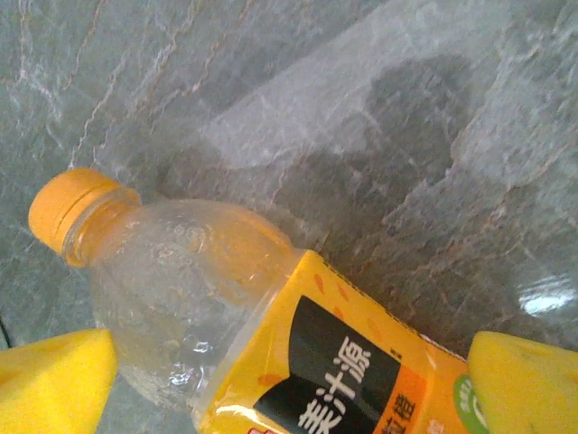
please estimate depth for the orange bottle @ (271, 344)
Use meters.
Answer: 0.084 meters.
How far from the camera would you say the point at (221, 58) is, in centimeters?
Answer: 12.4 centimeters.
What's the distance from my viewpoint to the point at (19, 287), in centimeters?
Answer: 19.9 centimeters.
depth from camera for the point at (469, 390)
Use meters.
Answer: 0.096 meters.
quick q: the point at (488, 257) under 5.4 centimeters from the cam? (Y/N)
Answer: N.
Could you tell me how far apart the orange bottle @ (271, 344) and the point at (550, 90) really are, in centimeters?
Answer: 10.2 centimeters.
